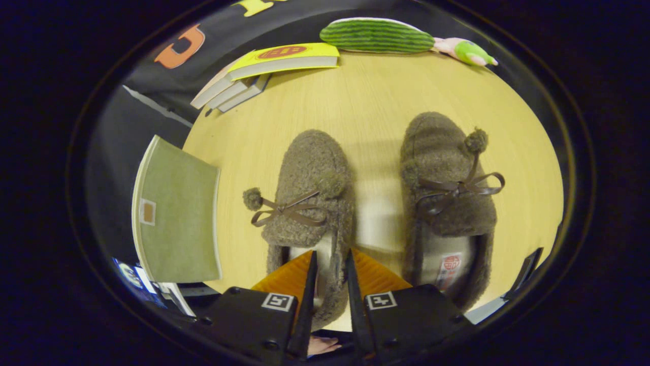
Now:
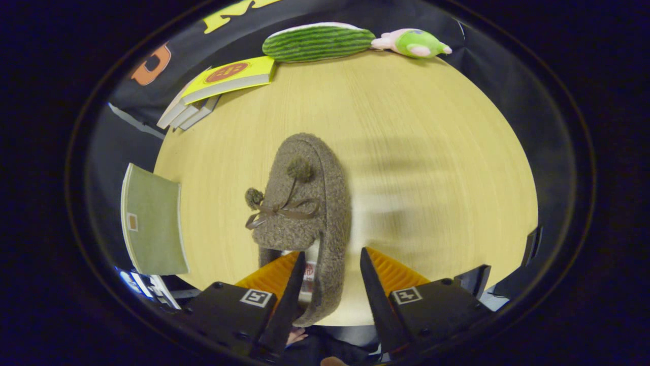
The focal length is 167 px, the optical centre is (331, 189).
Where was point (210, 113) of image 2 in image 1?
[260, 94]
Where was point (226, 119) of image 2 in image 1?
[288, 96]
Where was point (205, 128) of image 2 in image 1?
[253, 109]
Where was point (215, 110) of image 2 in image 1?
[266, 90]
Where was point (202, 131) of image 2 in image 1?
[250, 110]
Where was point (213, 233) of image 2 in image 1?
hidden
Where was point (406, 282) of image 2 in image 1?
on the gripper
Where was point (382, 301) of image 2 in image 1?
on the gripper
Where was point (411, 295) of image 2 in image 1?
on the gripper
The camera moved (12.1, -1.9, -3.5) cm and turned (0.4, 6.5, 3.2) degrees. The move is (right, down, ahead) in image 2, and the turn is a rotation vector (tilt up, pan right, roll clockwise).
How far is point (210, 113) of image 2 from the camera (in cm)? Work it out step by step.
Same point in image 1: (260, 94)
Lens distortion: too large to triangulate
Estimated depth ~ 35.4 cm
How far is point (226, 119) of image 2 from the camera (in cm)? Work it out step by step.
Same point in image 1: (288, 96)
Lens distortion: too large to triangulate
Estimated depth ~ 31.1 cm
